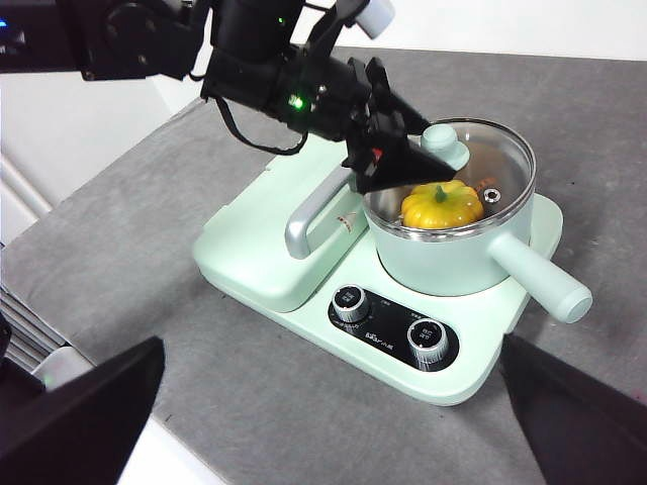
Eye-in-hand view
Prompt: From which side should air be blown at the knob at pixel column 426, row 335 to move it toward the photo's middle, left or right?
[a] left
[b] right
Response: b

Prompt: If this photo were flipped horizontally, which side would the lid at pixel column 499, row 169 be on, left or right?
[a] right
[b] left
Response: b

